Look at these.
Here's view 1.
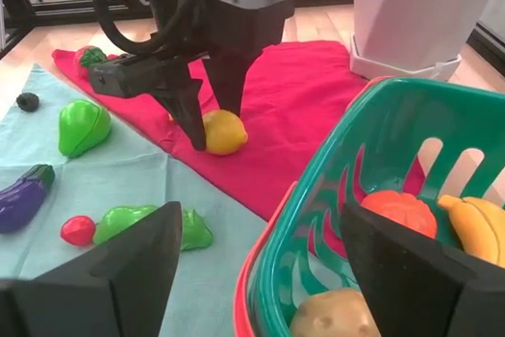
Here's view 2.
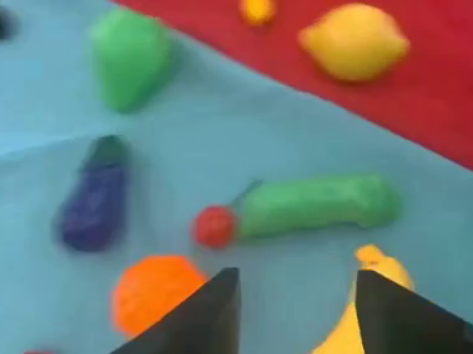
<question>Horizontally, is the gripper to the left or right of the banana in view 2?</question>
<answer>Left.</answer>
